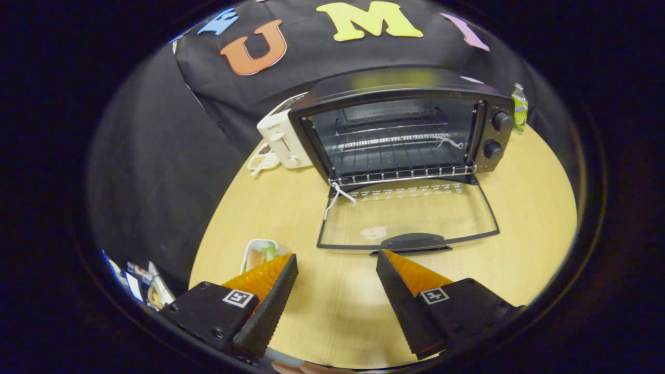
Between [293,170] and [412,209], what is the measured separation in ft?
0.972

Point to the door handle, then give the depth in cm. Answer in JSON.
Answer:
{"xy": [413, 242], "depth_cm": 20.4}

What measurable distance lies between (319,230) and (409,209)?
15.3cm

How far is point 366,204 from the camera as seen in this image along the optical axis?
0.931 feet

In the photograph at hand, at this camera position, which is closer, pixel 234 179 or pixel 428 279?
pixel 428 279

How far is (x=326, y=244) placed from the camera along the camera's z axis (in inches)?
9.54

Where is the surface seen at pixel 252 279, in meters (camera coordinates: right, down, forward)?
(-0.059, 0.068, 0.094)

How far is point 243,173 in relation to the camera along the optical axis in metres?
0.497

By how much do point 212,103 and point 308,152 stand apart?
29.51 inches

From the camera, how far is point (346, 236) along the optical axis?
25.7 centimetres

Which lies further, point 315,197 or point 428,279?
point 315,197

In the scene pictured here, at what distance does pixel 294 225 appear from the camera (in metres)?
0.302

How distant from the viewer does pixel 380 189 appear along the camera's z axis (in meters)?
0.295

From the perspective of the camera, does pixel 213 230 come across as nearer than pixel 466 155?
No

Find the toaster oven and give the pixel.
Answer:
(402, 124)

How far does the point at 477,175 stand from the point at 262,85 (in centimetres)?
76.5

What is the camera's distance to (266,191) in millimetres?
393

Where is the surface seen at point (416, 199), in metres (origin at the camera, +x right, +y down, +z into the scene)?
(0.131, 0.011, 0.259)

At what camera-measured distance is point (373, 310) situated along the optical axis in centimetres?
17.0
